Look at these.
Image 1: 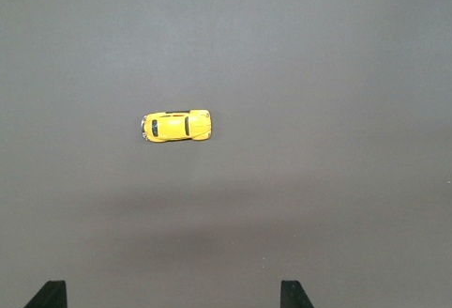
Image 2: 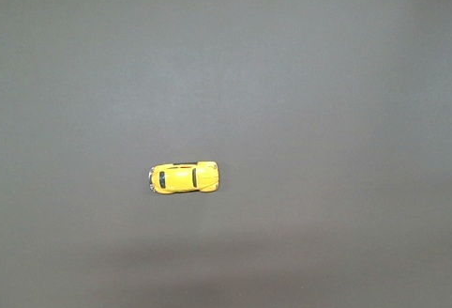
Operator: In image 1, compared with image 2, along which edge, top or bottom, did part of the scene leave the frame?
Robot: top
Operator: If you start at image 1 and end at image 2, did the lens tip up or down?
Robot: up
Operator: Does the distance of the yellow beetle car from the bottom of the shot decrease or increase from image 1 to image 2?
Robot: decrease
